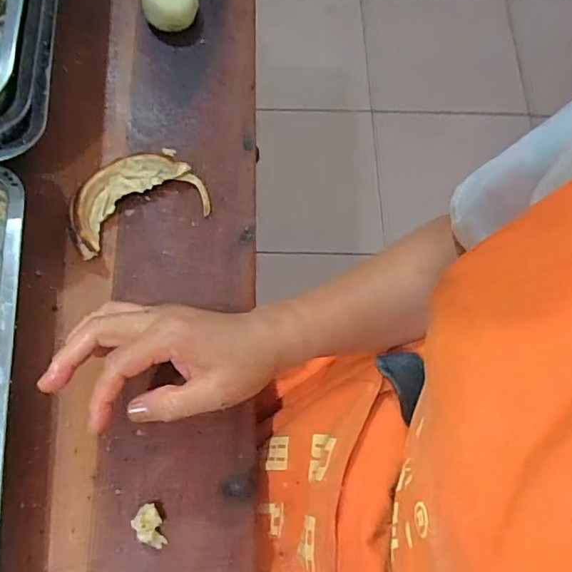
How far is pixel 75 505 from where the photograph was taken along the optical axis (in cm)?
34.0

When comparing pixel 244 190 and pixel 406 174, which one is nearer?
pixel 244 190

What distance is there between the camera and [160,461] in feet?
1.18

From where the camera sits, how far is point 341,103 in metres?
1.26

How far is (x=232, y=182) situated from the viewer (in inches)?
18.28

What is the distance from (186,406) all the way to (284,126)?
1.06m

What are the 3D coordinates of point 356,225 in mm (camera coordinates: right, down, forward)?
(184, -162, 1433)

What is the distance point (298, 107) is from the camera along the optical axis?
1.25 m

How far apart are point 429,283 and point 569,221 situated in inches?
6.75

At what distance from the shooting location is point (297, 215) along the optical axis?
4.571ft

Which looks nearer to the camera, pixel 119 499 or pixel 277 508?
pixel 119 499

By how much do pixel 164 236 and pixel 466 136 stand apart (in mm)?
1147

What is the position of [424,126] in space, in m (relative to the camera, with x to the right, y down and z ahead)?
(0.330, -0.389, 1.346)

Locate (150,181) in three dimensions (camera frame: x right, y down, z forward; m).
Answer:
(-0.121, -0.092, 0.442)

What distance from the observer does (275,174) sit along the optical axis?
1.32 meters

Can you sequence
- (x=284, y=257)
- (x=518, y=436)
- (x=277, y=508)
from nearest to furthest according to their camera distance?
(x=518, y=436)
(x=277, y=508)
(x=284, y=257)

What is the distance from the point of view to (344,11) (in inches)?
50.51

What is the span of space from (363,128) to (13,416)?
114.2 centimetres

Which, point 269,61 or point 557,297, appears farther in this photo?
point 269,61

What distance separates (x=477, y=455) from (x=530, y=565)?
44mm

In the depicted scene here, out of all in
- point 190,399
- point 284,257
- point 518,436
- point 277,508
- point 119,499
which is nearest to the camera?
point 518,436

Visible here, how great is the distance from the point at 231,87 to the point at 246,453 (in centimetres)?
34.5

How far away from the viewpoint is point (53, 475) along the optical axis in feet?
1.14
